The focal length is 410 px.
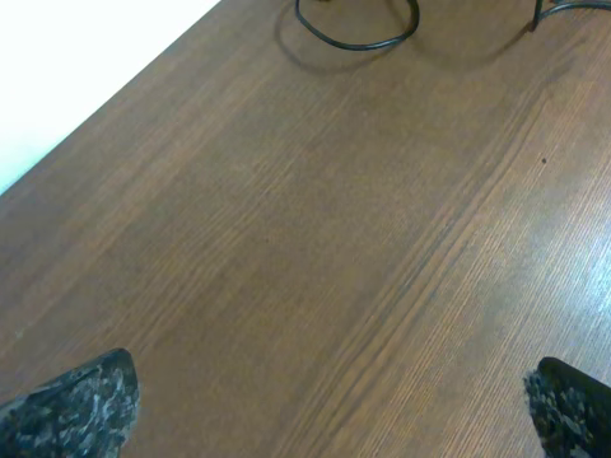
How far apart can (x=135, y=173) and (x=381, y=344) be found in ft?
0.979

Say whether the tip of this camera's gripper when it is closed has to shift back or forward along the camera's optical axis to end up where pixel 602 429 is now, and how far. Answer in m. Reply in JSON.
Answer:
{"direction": "back", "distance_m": 0.027}

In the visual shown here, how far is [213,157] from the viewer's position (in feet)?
1.410

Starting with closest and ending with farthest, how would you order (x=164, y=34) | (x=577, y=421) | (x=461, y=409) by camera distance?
1. (x=577, y=421)
2. (x=461, y=409)
3. (x=164, y=34)

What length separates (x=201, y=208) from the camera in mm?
403

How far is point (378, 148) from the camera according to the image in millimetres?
401

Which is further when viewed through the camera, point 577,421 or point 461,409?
point 461,409

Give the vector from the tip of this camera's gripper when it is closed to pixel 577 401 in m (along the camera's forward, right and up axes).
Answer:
(-0.020, 0.045, 0.000)

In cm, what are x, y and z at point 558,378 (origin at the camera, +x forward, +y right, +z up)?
(8.2, 5.3, -3.2)

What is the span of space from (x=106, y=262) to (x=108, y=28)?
0.255 meters

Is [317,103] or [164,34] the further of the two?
[164,34]

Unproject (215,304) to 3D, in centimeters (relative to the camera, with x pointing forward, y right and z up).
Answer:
(35.6, -7.4, -6.4)

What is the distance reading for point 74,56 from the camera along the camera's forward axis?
0.445 m

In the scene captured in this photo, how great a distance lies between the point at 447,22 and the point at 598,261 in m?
0.316

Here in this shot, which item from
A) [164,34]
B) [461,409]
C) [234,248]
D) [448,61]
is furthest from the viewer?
[164,34]

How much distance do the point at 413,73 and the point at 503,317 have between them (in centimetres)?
27.3

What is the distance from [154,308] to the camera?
36.4 centimetres

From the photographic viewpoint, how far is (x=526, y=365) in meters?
0.290

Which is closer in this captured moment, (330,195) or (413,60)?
(330,195)

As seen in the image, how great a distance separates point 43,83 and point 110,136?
0.245 ft

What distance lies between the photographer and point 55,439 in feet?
0.233

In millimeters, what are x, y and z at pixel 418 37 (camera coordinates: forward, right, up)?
(462, 129, 219)

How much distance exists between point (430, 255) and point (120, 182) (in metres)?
0.314

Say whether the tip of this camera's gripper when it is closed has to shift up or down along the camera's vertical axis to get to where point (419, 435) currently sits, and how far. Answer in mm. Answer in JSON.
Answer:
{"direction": "down", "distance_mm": 112}

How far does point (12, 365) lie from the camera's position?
363mm

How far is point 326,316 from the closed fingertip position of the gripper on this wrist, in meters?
0.242

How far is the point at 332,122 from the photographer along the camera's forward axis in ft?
1.393
